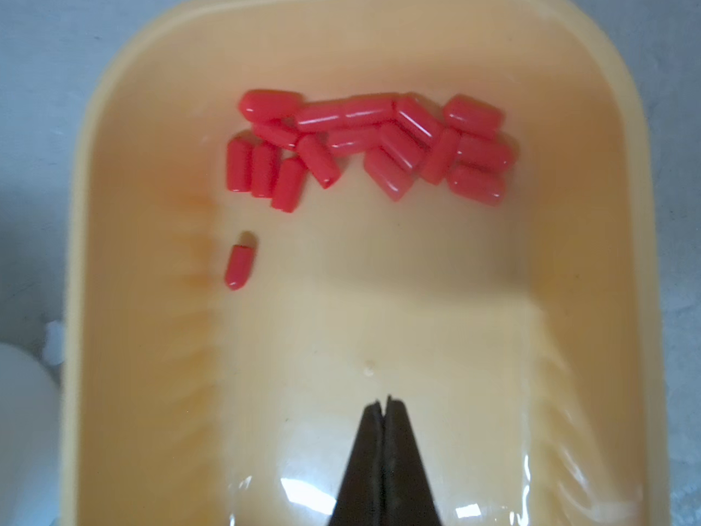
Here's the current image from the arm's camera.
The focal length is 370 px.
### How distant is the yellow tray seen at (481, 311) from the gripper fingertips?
74 mm

